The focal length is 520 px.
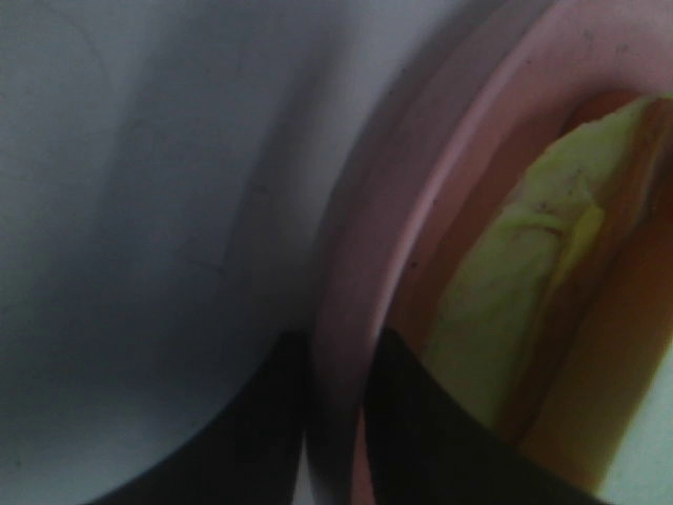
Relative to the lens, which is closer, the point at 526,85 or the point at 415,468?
the point at 415,468

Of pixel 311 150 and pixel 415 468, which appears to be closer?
pixel 415 468

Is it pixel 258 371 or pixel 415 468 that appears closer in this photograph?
pixel 415 468

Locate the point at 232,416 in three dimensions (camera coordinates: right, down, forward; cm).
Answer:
(-1.6, 2.8, 8.1)

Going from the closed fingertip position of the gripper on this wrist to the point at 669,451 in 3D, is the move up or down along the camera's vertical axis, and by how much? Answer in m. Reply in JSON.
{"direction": "down", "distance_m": 0.025}

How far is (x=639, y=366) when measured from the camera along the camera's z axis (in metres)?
0.121

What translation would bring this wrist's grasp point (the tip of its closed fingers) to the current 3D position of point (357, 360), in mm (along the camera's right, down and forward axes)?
(4, -8, -24)

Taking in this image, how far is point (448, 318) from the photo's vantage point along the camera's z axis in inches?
5.20

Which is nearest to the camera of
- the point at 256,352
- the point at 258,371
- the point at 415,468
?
the point at 415,468

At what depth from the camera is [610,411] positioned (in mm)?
123

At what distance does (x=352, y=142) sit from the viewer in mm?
117

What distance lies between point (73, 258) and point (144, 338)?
22 mm

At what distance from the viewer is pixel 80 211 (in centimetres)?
9.2

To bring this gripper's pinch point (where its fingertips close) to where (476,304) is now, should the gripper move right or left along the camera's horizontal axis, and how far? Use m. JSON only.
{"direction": "right", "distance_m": 0.035}

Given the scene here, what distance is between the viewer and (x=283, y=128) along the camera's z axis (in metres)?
0.108

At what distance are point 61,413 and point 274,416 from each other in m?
0.047

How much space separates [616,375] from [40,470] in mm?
124

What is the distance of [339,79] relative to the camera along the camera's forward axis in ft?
0.364

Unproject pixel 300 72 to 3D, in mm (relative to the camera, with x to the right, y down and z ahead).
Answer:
(-7, -32, 106)

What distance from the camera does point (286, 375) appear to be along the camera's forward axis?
9.4 centimetres

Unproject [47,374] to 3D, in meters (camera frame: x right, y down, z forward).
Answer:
(-0.052, 0.026, 0.096)

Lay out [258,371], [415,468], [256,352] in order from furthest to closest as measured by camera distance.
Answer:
[256,352]
[258,371]
[415,468]

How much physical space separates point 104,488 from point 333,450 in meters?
0.049

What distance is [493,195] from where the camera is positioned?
0.422 feet

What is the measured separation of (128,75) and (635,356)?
0.398 ft

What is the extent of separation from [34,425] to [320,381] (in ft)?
0.175

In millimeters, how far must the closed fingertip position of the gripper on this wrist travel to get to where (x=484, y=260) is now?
46
